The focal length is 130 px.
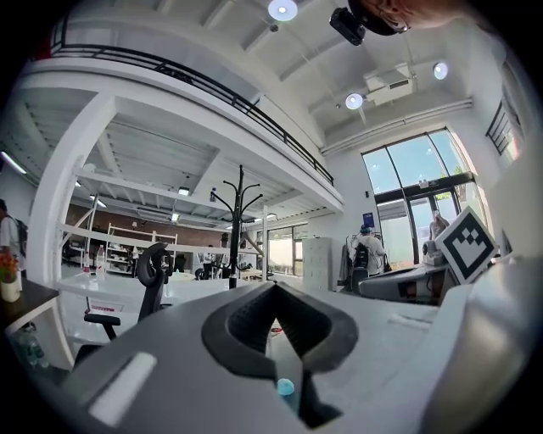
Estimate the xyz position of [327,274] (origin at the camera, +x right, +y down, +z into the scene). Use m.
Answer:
(1.618, 1.729, 3.456)

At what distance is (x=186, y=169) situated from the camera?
2.068 m

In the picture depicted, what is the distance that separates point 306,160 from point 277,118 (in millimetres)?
1388

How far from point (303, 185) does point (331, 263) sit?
278.1 centimetres

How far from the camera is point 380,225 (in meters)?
3.041

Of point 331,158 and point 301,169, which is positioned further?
point 331,158

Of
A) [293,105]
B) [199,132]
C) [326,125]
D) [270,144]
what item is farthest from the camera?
[326,125]

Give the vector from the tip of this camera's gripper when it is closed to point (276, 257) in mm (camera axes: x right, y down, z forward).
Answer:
(148, 1799, 5506)

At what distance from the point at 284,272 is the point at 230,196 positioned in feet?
12.825

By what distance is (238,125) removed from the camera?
1.372 metres

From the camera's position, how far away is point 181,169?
2.066 metres

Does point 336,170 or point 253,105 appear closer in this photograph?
point 253,105

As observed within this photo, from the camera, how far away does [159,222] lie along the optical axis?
3.726 meters

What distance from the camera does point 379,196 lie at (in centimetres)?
330.3

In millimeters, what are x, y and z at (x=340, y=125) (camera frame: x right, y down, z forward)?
(2541, -3431, 3859)

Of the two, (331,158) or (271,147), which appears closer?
(271,147)

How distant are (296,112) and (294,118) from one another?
0.348 meters

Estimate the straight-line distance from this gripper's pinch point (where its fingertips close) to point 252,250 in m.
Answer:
1.268

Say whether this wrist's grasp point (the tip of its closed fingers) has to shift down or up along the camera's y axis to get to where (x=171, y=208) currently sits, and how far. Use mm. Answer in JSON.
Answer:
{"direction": "up", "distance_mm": 139}

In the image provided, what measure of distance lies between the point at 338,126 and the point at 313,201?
10.510ft

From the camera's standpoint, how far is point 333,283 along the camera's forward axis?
3.517 m

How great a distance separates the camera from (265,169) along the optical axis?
71.87 inches

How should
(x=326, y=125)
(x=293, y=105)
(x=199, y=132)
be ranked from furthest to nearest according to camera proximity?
(x=326, y=125), (x=293, y=105), (x=199, y=132)

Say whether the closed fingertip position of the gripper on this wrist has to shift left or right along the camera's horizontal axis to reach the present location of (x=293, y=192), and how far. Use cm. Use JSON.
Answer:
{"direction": "right", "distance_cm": 50.0}

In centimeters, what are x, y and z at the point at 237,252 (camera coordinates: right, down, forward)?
(-23.0, 23.2, 79.5)

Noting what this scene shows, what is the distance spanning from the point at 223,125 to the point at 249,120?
35.4 cm

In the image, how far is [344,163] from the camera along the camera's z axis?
3916 mm
